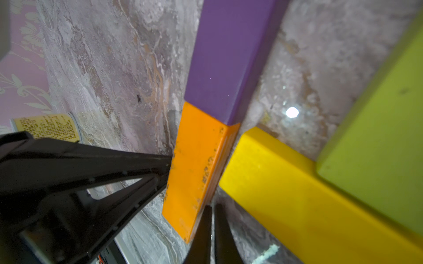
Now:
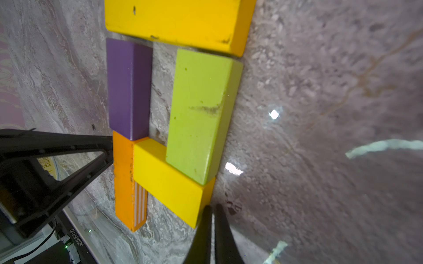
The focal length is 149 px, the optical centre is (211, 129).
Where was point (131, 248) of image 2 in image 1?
[169, 252]
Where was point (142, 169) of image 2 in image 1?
[241, 175]
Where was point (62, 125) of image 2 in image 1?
[93, 92]
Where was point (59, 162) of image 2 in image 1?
[85, 135]
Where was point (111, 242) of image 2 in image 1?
[141, 236]
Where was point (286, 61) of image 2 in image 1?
out of view
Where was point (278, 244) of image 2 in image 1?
out of view
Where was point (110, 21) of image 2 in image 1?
out of view
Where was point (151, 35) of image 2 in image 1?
out of view
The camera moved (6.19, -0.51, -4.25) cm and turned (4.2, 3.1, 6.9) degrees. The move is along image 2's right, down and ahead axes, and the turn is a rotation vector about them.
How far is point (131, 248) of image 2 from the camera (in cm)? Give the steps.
Same point in image 1: (169, 252)
Lens distortion: small, but non-square pixels can throw off triangulation
Depth ≈ 18.0 cm
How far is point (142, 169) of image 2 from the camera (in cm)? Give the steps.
Same point in image 1: (241, 175)
Lens distortion: small
With the camera's turn undone = (241, 175) rotated by (-4.2, -3.1, -6.9) degrees = (239, 183)
Shift in x = 239 − 142 = 97 px
Pixels from centre = 239 − 211 = 28 px
Depth = (focal length × move right − pixels from centre × move ahead) ÷ shift = (149 × 6.19 − 28 × (-4.25)) ÷ 97 = (922.31 − (-119)) ÷ 97 = 1041.31 ÷ 97 = 10.7 cm
